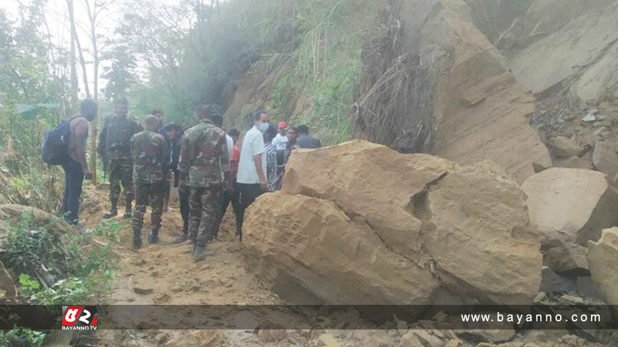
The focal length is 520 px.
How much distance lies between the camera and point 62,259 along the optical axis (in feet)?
14.0

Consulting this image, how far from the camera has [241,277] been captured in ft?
15.4

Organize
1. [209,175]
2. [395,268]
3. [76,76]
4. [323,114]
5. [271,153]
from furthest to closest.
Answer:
[76,76], [323,114], [271,153], [209,175], [395,268]

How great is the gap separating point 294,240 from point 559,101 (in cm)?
438

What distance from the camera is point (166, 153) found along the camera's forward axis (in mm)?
6203

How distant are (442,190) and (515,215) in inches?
22.1

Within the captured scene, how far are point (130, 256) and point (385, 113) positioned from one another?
351 centimetres

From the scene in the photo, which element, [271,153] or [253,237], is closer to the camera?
[253,237]

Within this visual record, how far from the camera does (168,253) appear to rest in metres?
5.53

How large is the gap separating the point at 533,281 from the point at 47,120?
25.5 feet

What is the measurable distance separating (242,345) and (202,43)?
1210 centimetres

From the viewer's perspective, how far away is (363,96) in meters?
7.06

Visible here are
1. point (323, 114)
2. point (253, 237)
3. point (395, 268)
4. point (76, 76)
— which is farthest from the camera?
point (76, 76)

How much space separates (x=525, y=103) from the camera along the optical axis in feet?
19.8

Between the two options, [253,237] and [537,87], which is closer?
[253,237]

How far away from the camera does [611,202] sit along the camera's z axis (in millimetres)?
4547

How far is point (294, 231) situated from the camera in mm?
4035

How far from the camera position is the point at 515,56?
298 inches

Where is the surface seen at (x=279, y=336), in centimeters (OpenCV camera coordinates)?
(-21, 116, 370)

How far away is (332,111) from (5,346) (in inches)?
220

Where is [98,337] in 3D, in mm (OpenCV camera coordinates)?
(-1401, 1092, 3465)

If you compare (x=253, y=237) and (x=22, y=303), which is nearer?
(x=22, y=303)

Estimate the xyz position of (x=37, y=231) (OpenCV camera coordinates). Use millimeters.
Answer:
(-2194, 466, 4207)
